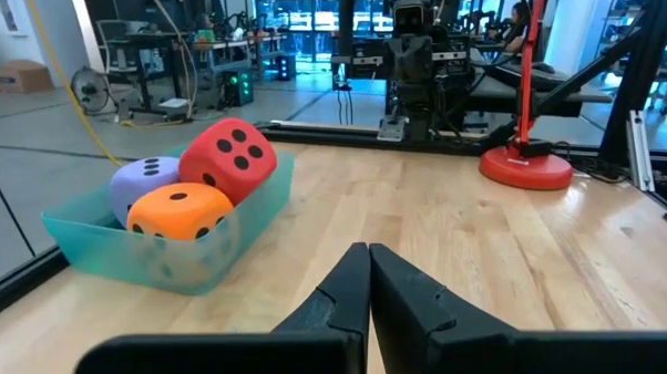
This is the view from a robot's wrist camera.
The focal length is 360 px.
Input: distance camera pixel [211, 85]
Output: 4.28m
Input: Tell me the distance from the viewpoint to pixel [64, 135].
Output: 3.48m
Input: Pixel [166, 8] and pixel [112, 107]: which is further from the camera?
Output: pixel [112, 107]
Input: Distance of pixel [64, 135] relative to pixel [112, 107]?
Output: 1.11m
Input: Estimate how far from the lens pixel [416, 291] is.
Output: 0.07m
